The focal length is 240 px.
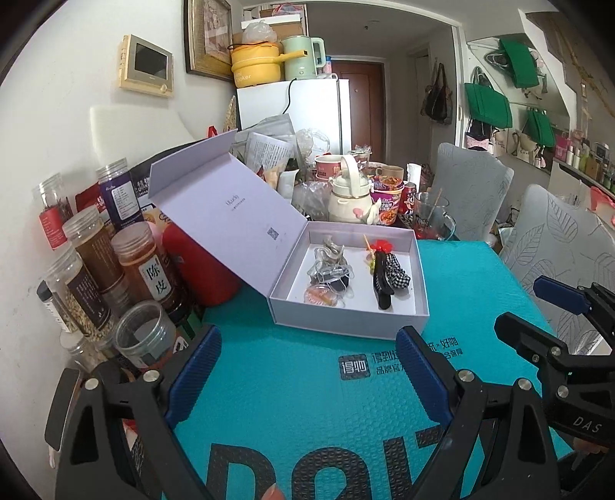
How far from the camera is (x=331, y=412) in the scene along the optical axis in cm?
23.6

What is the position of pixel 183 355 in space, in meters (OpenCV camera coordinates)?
(-0.049, 0.038, 0.081)

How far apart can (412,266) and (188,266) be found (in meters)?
0.393

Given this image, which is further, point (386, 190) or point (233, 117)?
point (233, 117)

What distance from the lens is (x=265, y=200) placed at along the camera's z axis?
0.423 metres

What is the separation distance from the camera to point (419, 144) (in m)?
2.485

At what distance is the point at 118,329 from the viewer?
22.1 cm

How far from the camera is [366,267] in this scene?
1.439 ft

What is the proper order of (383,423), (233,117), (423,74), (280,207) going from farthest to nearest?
(423,74) > (233,117) > (280,207) > (383,423)

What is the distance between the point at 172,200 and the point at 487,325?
0.529 m

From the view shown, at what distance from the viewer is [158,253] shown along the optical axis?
0.267 m

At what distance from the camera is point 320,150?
77.5cm

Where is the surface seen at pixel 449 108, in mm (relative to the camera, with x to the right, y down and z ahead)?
(1271, -1351, 1483)

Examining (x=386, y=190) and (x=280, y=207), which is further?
(x=386, y=190)

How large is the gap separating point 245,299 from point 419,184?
0.634m

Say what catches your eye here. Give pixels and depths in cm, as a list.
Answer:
- open box [348, 323]: 31.4 cm

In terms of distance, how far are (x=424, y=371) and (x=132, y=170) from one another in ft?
1.569

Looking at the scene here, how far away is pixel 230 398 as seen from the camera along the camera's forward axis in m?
0.255
